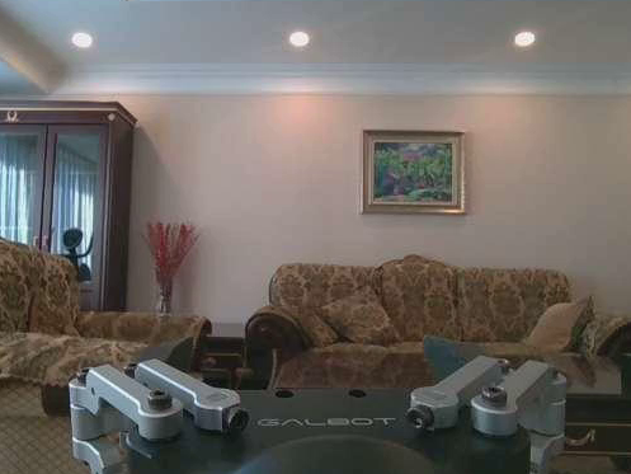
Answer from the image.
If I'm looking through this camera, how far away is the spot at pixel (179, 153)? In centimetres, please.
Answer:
I'd say 373.8 centimetres.
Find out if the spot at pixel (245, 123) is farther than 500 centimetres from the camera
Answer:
No
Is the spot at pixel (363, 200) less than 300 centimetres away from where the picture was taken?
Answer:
No
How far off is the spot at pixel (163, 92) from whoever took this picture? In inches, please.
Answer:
I'd estimate 148.6 inches.
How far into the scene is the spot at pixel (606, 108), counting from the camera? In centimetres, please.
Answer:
Around 384.8 centimetres.
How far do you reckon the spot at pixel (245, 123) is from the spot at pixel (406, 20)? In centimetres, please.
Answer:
The distance is about 136.7 centimetres.
